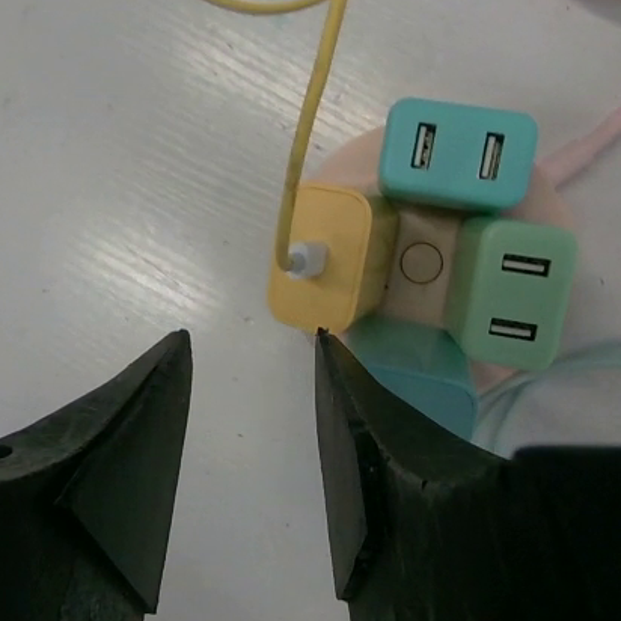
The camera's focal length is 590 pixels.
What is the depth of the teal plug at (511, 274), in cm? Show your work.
Real size ≈ 3.9 cm
Endpoints: (496, 363), (521, 222)
Size in the image = √((521 − 496)² + (363 − 222)²) = 143 px
Distance from the camera = focal length × real size / size in the image = 590 × 3.9 / 143 = 16.1 cm
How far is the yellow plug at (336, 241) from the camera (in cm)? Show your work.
Real size ≈ 4.1 cm
Endpoints: (316, 330), (349, 189)
Size in the image = √((349 − 316)² + (330 − 189)²) = 145 px
Distance from the camera = focal length × real size / size in the image = 590 × 4.1 / 145 = 16.7 cm
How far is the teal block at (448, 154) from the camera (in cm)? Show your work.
Real size ≈ 3.9 cm
Endpoints: (383, 146), (531, 166)
Size in the image = √((531 − 383)² + (166 − 146)²) = 149 px
Distance from the camera = focal length × real size / size in the image = 590 × 3.9 / 149 = 15.4 cm
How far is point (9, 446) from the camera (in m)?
0.078
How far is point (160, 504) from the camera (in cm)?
11.1
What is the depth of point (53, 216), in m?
0.268
